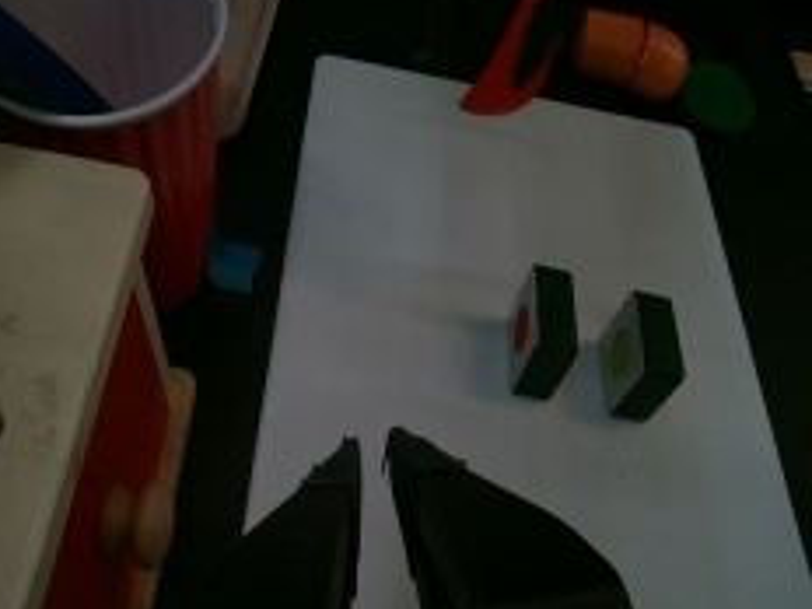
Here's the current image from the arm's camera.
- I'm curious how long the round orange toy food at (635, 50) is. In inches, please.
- 2.9 in
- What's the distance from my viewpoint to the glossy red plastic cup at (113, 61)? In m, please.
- 0.254 m
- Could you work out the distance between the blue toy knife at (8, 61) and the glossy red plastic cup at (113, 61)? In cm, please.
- 10.4 cm
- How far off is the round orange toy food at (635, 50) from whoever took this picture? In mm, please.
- 354 mm
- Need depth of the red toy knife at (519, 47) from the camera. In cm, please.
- 38.2 cm
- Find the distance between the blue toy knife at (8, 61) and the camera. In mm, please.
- 159 mm
